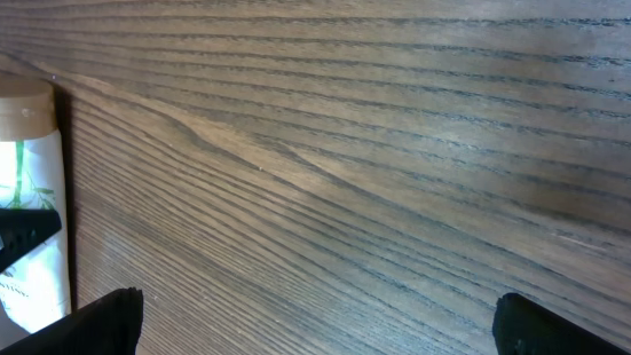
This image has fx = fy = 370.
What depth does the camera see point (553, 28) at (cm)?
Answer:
10.8 cm.
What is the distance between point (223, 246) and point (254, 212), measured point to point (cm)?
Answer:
3.0 cm.
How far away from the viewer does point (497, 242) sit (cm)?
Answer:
12.7 cm.
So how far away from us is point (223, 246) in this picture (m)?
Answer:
0.190 m.
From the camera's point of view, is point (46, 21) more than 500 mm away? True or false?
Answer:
False.
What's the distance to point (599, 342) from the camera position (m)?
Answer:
0.065 m.
